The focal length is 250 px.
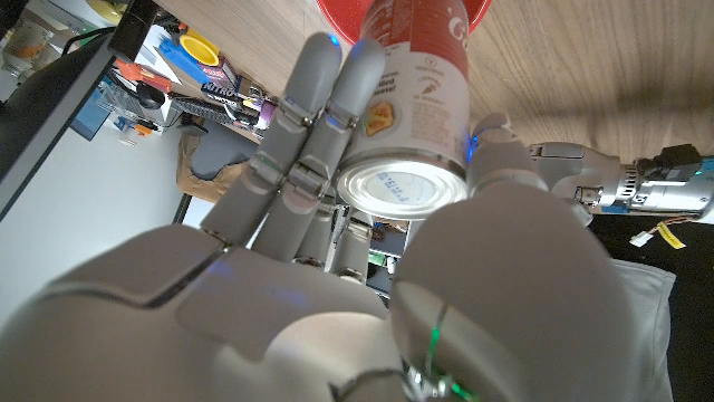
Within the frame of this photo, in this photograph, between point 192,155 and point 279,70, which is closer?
point 279,70

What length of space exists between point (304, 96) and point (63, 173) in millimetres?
2212

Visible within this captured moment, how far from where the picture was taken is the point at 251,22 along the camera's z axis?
0.36 meters

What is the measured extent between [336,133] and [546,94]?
387 millimetres

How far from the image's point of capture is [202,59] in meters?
0.62

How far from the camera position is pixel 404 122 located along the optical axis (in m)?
0.10

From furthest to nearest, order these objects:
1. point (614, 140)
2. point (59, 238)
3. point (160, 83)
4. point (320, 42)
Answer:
point (59, 238)
point (160, 83)
point (614, 140)
point (320, 42)

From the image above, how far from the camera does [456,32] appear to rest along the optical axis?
0.387ft

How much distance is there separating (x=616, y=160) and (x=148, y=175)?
7.409 feet

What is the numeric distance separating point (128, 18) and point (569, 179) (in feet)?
2.31

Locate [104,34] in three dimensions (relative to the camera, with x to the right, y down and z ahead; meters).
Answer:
(-0.508, -0.327, 0.508)

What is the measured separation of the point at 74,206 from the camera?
1507mm

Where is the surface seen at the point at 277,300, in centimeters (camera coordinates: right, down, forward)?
(-1.8, 2.1, 6.1)

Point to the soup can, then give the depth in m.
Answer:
[418, 106], 0.100 m

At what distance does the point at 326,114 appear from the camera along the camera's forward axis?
93 mm

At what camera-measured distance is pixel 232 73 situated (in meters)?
0.69

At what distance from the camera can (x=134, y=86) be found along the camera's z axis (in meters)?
1.04

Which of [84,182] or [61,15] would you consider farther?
[84,182]
